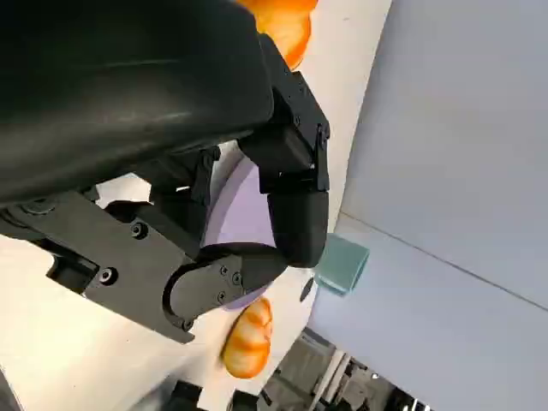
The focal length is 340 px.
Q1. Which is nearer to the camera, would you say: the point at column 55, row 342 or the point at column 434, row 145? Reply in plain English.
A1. Going with the point at column 55, row 342.

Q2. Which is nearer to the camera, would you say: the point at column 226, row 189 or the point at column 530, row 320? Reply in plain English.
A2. Going with the point at column 226, row 189.

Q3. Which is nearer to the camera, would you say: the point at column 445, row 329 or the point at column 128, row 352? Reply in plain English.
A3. Going with the point at column 128, row 352.

